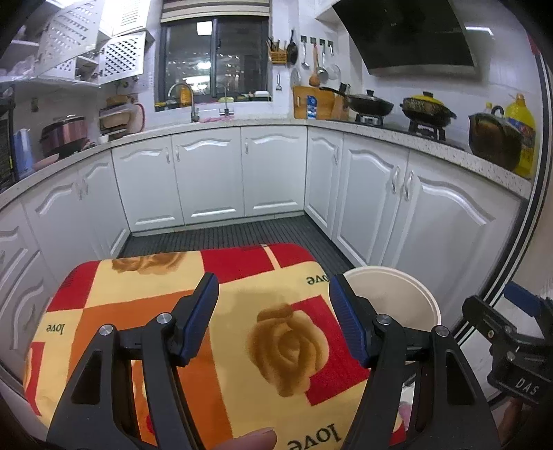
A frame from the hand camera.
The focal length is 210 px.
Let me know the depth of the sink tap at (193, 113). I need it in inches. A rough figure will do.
Depth: 58 in.

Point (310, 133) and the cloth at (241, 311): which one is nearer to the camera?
The cloth at (241, 311) is closer.

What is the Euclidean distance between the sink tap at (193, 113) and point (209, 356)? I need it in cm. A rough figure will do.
Looks like 174 cm.

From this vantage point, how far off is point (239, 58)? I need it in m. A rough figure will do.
It's roughly 1.55 m from the lens.

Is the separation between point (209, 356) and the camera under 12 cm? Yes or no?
No.

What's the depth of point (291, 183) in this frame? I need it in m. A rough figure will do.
I'd say 1.55 m.

